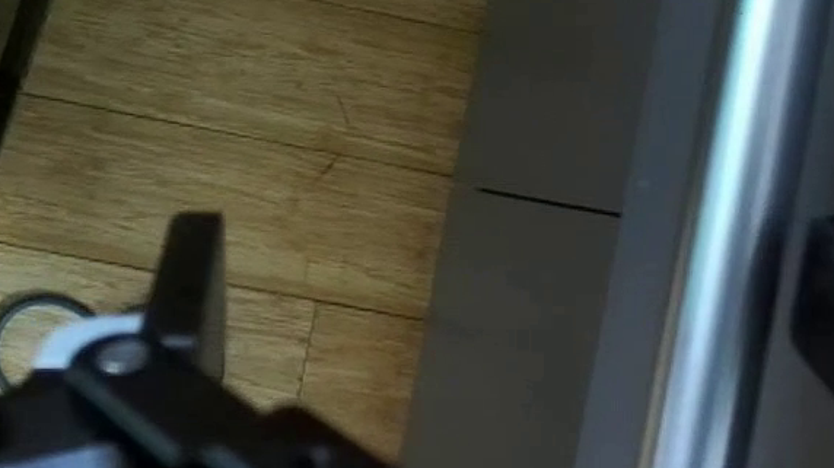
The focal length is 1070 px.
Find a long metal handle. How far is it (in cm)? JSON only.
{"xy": [745, 172], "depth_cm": 14.7}
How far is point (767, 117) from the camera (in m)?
0.148
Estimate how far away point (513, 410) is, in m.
0.620
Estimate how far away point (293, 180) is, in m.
0.991
